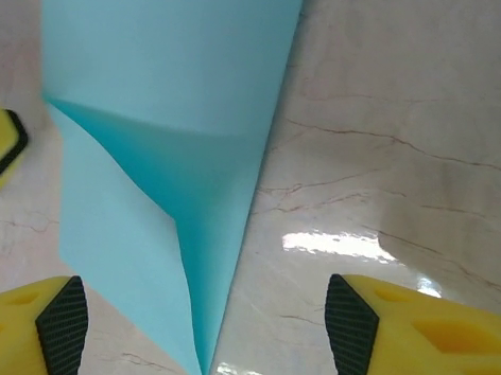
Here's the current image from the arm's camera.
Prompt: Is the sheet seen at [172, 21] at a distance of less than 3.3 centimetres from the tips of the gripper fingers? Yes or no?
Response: No

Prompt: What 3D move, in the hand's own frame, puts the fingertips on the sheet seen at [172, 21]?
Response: Left: 1.0 centimetres, up: 4.8 centimetres and forward: 6.4 centimetres

